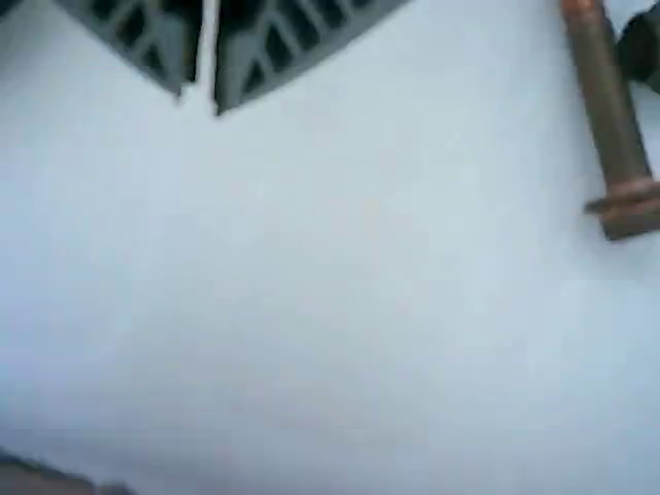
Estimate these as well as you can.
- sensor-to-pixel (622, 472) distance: 20.5 cm.
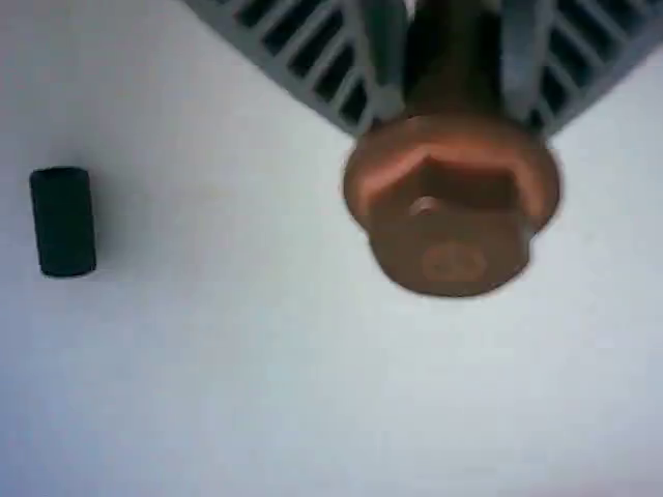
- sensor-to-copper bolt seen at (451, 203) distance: 5.9 cm.
